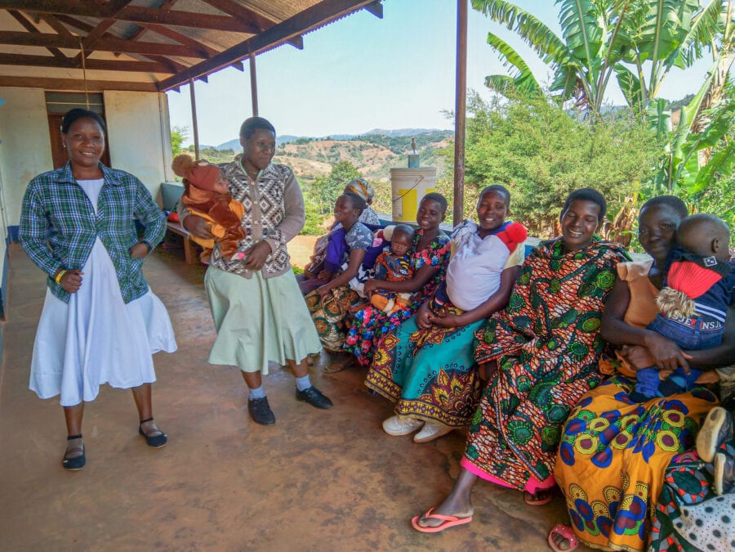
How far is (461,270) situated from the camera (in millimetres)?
2400

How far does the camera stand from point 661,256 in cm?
187

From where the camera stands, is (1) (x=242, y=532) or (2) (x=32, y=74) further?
(2) (x=32, y=74)

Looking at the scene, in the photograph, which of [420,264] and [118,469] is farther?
[420,264]

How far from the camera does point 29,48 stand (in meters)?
8.41

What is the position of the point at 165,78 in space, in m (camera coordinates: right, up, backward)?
(-3.96, 3.87, -9.69)

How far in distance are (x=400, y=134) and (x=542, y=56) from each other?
15567 mm

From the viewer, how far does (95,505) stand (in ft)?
6.56

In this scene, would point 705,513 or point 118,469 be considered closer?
point 705,513

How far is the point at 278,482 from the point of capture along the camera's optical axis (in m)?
2.13

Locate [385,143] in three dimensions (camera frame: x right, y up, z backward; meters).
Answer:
(0.93, 6.68, -24.97)

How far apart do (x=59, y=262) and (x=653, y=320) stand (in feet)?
7.82

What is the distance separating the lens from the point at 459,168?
136 inches

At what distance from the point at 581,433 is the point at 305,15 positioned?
4.38 m

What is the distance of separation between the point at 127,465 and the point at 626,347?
2203mm

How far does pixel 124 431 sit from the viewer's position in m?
2.58

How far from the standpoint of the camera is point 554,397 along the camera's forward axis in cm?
191

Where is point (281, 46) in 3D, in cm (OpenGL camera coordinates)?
(-97, 257, -554)

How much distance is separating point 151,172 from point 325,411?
346 inches

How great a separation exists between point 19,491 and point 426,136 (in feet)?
65.4

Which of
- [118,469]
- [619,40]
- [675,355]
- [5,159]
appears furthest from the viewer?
[619,40]

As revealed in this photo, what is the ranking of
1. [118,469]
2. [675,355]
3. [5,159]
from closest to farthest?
[675,355] < [118,469] < [5,159]

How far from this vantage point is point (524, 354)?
6.82 feet
